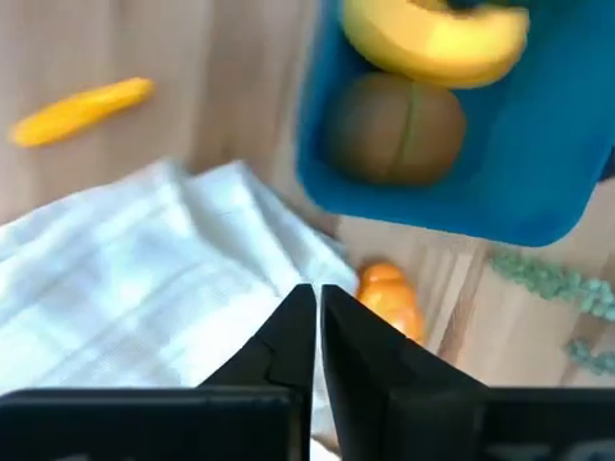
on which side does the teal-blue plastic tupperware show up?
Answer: right
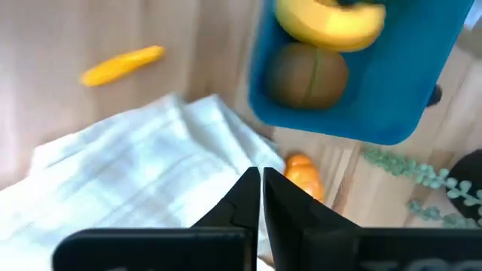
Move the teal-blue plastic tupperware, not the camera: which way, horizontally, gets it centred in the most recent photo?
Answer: left
